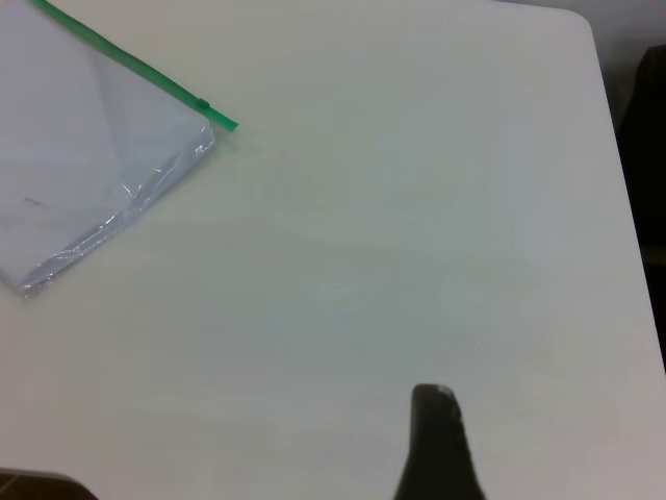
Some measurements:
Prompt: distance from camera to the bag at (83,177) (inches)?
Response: Roughly 21.3 in from the viewpoint.

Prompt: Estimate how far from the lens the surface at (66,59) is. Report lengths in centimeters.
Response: I'd estimate 60.6 cm.

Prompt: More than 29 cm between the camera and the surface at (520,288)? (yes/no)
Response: Yes

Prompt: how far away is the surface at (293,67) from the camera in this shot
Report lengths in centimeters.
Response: It's roughly 62.1 cm from the lens.

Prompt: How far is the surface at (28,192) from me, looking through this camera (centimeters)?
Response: It's about 53.1 cm away.

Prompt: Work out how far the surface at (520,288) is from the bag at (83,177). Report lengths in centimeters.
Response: I get 37.5 cm.

